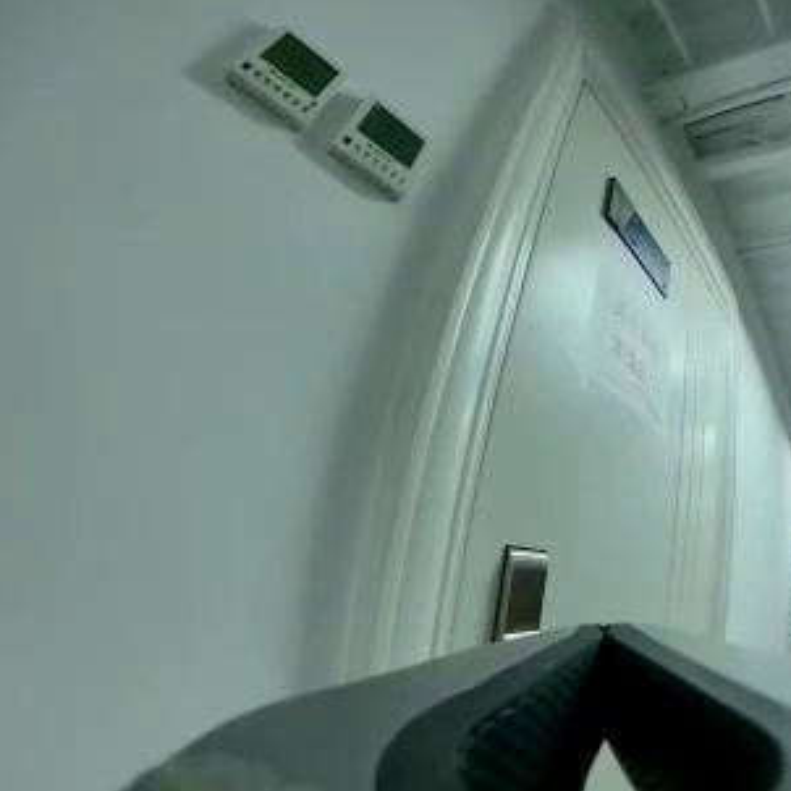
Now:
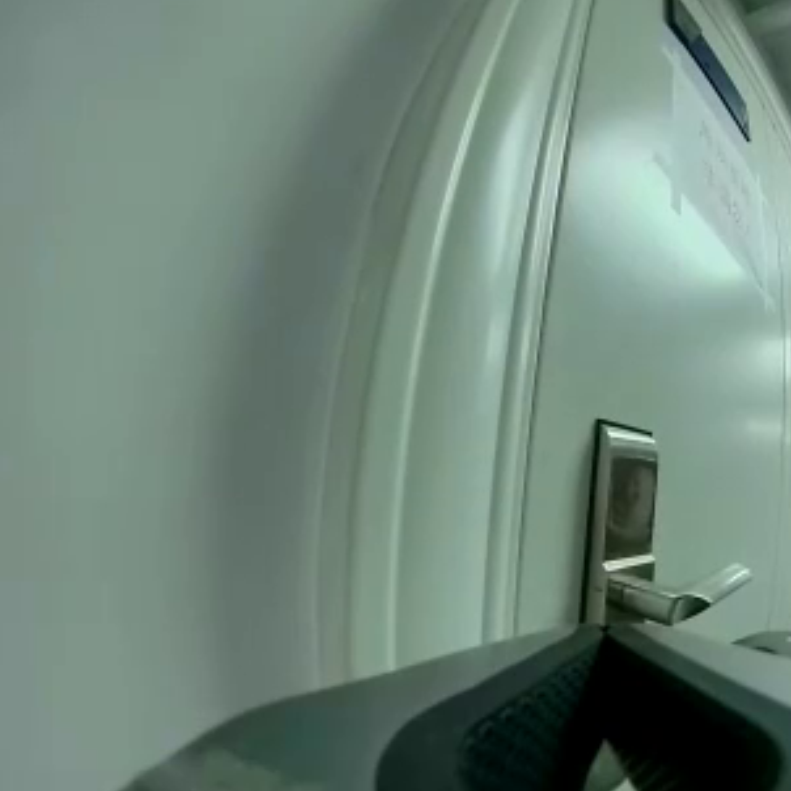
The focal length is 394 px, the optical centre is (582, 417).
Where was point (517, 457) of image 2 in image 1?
[454, 568]
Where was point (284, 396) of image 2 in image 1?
[342, 543]
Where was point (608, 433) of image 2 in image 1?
[513, 555]
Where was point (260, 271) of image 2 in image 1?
[332, 482]
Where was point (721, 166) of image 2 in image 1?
[631, 334]
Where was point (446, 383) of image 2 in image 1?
[419, 535]
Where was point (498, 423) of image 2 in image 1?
[445, 550]
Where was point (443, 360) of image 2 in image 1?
[419, 524]
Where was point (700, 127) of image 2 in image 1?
[616, 305]
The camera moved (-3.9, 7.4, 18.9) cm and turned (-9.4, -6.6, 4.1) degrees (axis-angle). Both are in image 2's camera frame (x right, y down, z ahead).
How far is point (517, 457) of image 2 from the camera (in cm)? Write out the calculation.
Match in image 1: (454, 568)
Lens distortion: too large to triangulate
Estimated depth ≈ 22.5 cm
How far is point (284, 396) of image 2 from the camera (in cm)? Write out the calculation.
Match in image 1: (342, 543)
Lens distortion: too large to triangulate
Estimated depth ≈ 13.3 cm
